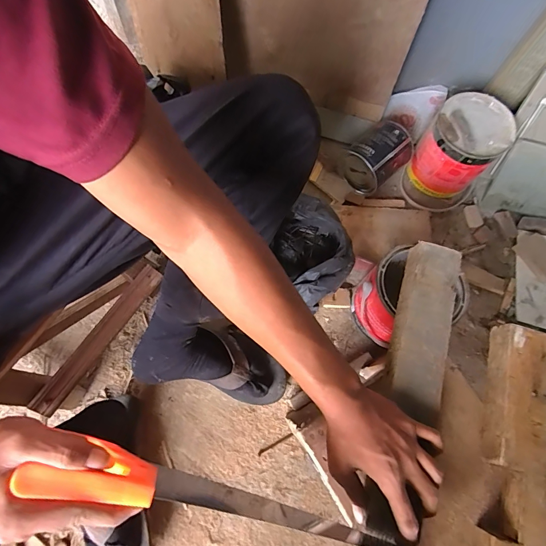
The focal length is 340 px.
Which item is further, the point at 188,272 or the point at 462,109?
the point at 462,109

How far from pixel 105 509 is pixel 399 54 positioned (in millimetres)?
845

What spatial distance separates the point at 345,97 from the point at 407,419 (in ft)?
2.242

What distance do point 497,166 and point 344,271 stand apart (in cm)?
48.6

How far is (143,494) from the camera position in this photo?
10.44 inches

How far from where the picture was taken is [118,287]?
2.155ft

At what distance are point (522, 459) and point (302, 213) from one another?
1.494ft

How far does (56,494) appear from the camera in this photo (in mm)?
250

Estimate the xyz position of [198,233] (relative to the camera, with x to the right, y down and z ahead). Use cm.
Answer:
(-5.8, -3.1, 26.2)

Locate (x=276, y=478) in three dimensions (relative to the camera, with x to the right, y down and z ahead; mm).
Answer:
(5, 354, 584)

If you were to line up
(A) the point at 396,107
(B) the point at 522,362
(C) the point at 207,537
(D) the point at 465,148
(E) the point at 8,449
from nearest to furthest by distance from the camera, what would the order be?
(E) the point at 8,449, (B) the point at 522,362, (C) the point at 207,537, (D) the point at 465,148, (A) the point at 396,107

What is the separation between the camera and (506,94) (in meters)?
0.735

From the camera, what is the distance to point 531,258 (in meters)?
0.745

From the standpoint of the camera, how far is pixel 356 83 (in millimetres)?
732

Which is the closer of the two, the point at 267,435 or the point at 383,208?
the point at 267,435

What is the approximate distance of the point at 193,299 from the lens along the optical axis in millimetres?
482

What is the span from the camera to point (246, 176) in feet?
1.275

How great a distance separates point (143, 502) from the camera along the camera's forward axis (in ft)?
0.868

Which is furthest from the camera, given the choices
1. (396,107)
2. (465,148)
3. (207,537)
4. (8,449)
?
(396,107)

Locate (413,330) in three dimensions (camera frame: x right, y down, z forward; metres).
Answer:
(0.176, 0.072, 0.423)

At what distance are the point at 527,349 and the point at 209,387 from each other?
493 millimetres

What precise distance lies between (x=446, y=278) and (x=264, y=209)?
25.6 cm

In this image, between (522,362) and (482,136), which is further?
(482,136)
